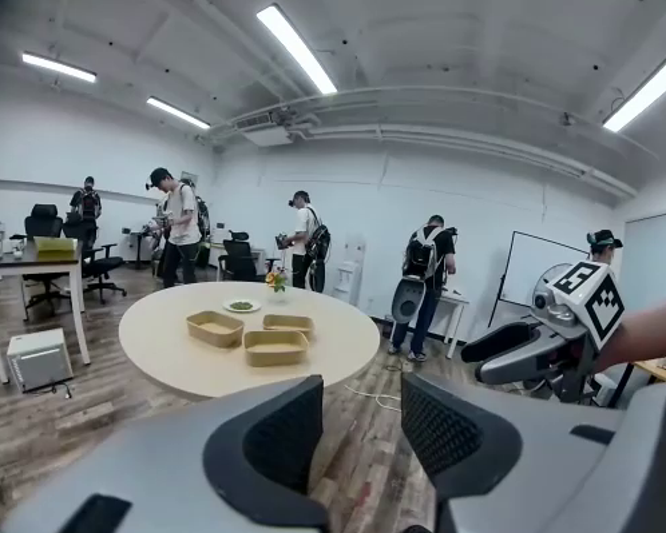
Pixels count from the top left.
Looking through the camera, point column 423, row 397 is about 3 inches away.
Seen from the camera, of point column 365, row 430 and point column 472, row 390 the further one is point column 365, row 430.
Point column 211, row 207 sits 205 inches from the camera.
From where the picture was taken, point column 369, row 283 is about 121 inches away.
Between point column 444, row 179 and point column 276, row 398, the one more in the foreground is point column 276, row 398.
The direct distance between point column 365, row 430 and point column 423, row 397 works out to 54 inches.
The distance separating point column 211, row 207 and point column 444, row 179 is roughly 225 inches.
